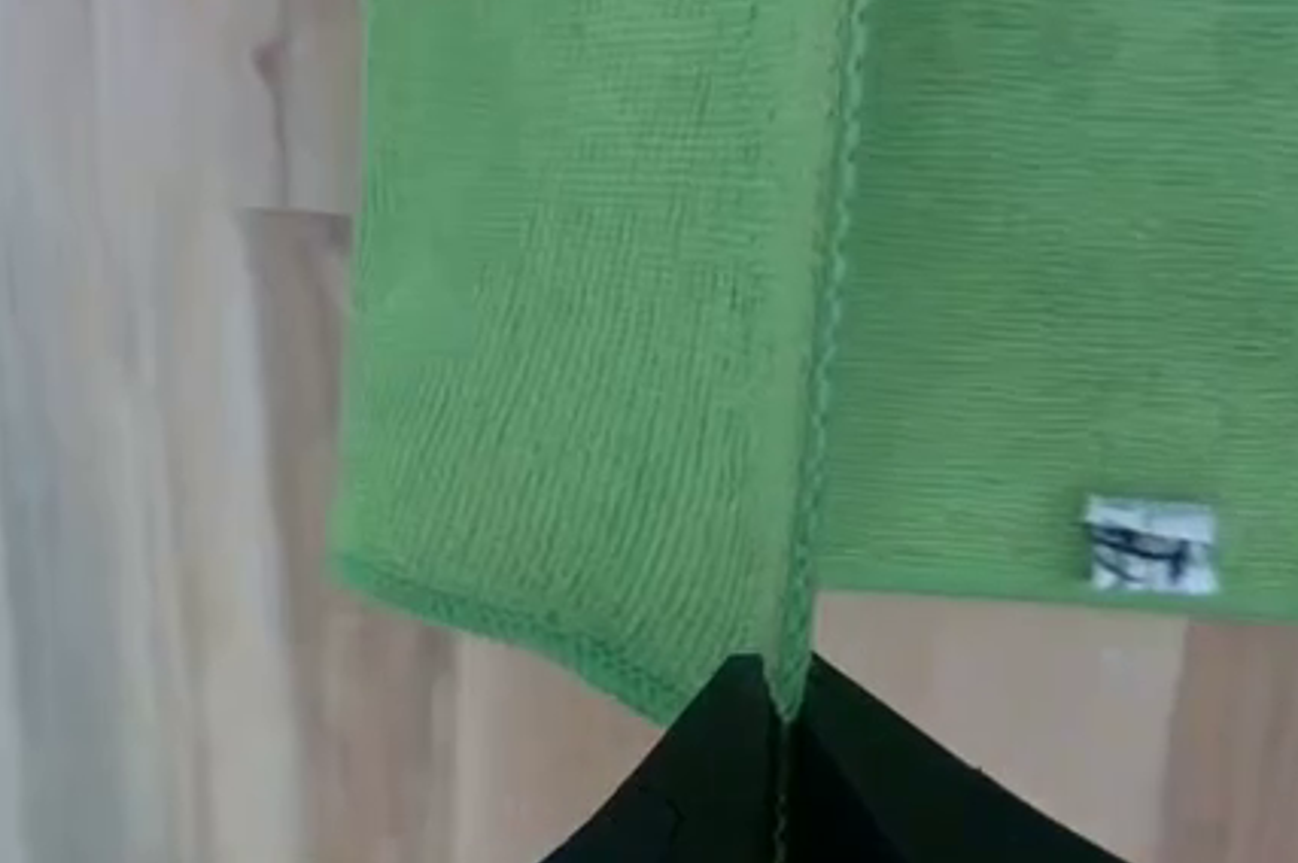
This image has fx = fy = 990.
How wide does the white tag @ column 1147, row 542 measure? (in millimetres)
Answer:
15 mm
Measure the white tag @ column 1147, row 542 for me, longest side. (in millimetres)
Answer:
22 mm
